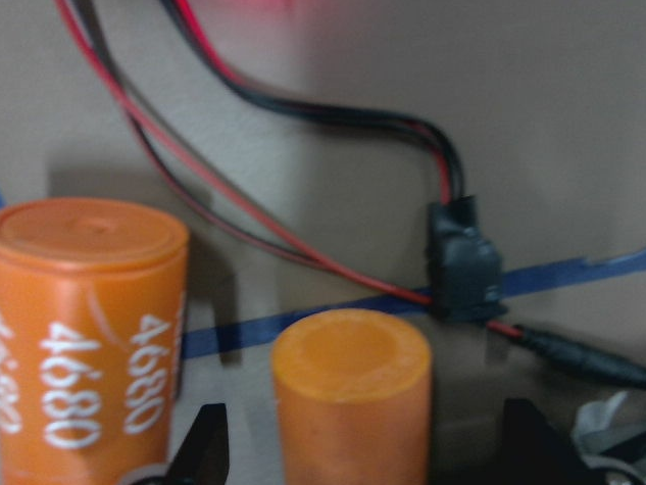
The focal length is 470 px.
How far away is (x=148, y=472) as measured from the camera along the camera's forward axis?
13.1cm

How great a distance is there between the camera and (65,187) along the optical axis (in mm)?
140

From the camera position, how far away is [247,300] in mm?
156

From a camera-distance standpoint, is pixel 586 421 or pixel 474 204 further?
pixel 586 421

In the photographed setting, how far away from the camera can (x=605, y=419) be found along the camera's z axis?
174mm

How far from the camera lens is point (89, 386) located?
0.366 ft

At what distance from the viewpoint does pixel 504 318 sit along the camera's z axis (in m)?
0.16

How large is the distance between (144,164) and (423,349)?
0.317 ft

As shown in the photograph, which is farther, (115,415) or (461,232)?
(461,232)

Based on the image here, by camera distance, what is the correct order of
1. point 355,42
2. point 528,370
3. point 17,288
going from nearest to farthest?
point 17,288, point 355,42, point 528,370

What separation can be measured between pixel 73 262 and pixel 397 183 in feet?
0.30

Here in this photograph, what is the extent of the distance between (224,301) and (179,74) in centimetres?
7.1

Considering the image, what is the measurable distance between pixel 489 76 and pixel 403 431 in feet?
0.33

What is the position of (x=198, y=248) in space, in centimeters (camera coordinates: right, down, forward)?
(-3.9, 0.2, 14.9)

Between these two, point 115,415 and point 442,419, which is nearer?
point 115,415

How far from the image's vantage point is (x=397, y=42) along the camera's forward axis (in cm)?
13.1

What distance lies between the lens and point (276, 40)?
129 millimetres

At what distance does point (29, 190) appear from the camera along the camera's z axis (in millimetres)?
140

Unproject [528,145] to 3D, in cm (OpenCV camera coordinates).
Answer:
(6.2, -2.9, 14.3)

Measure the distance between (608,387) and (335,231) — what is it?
11.8cm

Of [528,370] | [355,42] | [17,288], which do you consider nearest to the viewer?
[17,288]

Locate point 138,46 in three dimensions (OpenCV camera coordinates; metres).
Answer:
(-0.050, -0.053, 0.127)

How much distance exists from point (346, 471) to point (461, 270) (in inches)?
2.56
